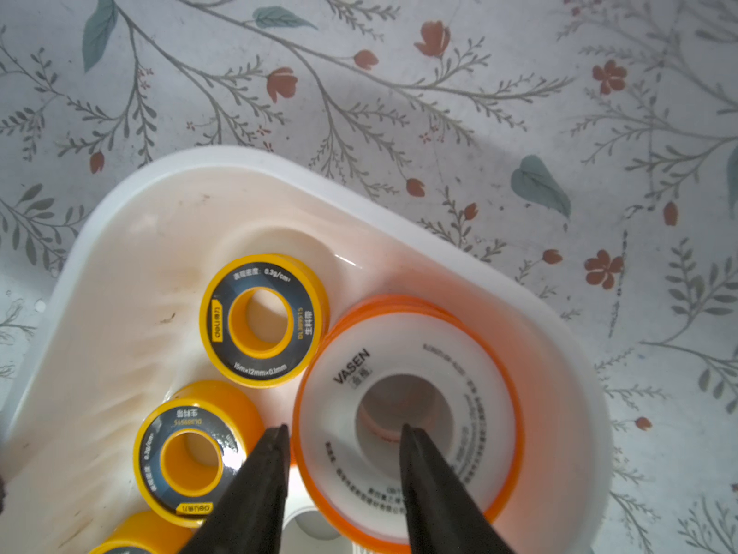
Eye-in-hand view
The top orange roll at 407,345 appears at a camera distance of 10cm.
Between the spot at 111,91 and the spot at 53,413, the one more in the foreground is the spot at 53,413.
Comparing how far the spot at 585,446 and the spot at 257,418 are from the camera, the nearer is the spot at 585,446.
The camera is separated from the spot at 669,318 by 16cm.
The image puts the spot at 293,297 at a depth of 13cm.
Measured from the camera, the spot at 237,52 is 15cm away.
The 3D distance between the top orange roll at 407,345 and the spot at 669,318 comes to 14cm.
